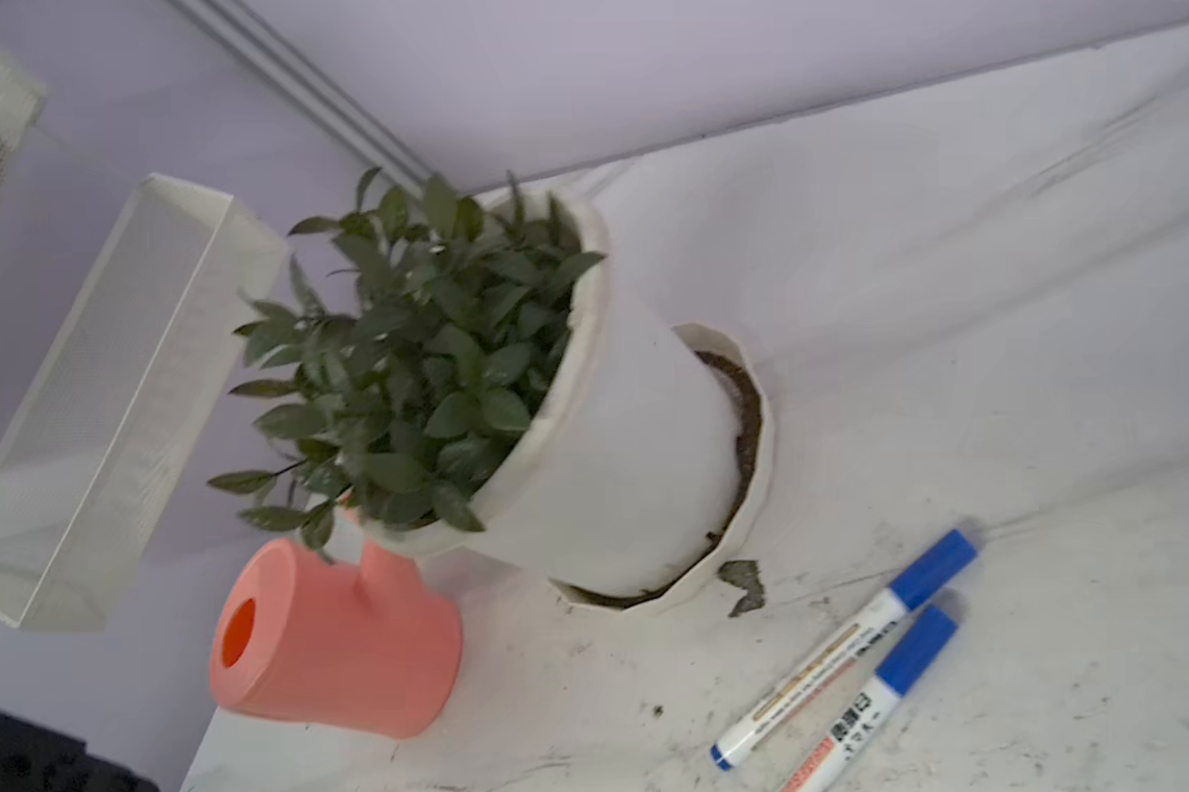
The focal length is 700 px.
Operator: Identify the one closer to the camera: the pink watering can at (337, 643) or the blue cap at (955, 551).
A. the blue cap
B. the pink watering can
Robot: A
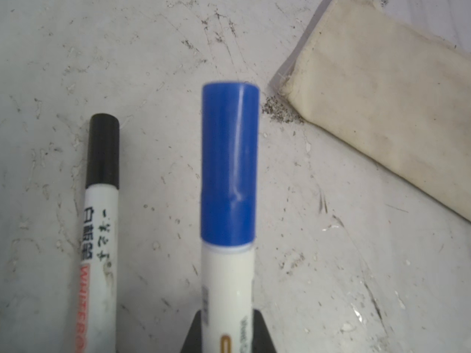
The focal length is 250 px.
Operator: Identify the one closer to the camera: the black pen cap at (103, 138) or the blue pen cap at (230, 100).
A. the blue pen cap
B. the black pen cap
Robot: A
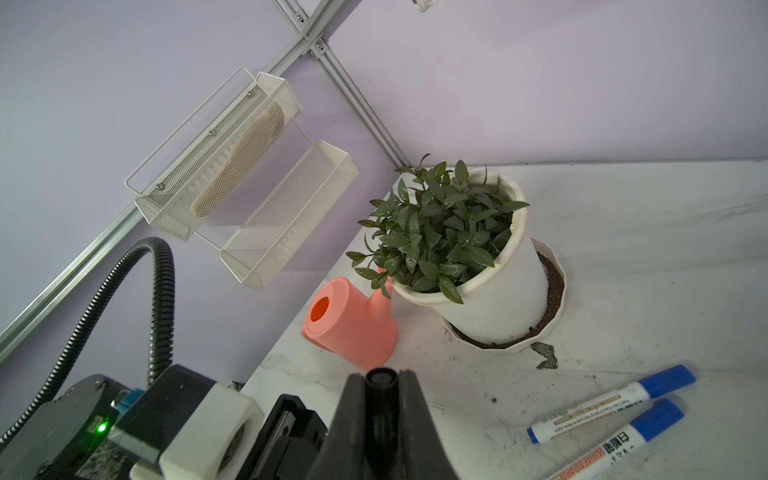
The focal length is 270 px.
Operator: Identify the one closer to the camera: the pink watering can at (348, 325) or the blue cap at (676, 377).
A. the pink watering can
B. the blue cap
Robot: B
